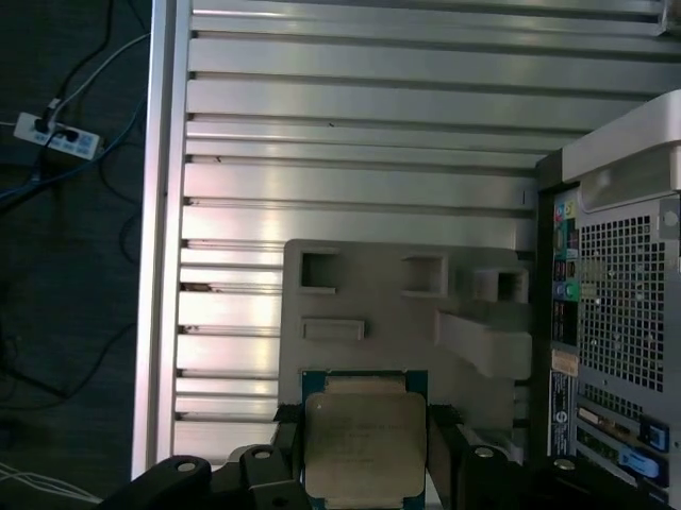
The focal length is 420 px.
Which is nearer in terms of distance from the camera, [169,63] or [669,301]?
[669,301]

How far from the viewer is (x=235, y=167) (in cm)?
38.8

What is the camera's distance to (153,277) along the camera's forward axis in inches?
15.02

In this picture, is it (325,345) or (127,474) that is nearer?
(325,345)

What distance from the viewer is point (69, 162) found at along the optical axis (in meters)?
1.159

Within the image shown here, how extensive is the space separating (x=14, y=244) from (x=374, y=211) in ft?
3.953

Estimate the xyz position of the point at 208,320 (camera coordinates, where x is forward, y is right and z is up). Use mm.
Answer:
(385, -121, -55)

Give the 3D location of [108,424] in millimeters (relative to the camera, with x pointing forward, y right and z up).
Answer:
(1161, -648, -459)

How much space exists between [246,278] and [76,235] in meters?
1.013

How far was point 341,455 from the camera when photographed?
5.58 inches

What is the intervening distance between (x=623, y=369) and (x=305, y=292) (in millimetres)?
248

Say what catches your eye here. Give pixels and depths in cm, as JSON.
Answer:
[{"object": "open computer case", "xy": [617, 320], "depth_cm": 29.2}, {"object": "white power strip", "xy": [43, 138], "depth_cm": 113.6}, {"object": "cpu", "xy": [362, 440], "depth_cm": 14.2}, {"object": "grey holder plate", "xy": [394, 308], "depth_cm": 38.3}, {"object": "slatted metal table", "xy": [351, 106], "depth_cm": 39.3}]

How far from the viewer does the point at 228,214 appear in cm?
38.7

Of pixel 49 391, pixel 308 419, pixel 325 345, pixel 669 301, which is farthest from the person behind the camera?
pixel 49 391

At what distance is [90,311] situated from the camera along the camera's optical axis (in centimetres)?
116.0

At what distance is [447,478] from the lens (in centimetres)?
11.6

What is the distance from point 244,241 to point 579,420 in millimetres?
328

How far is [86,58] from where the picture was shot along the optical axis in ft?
3.866
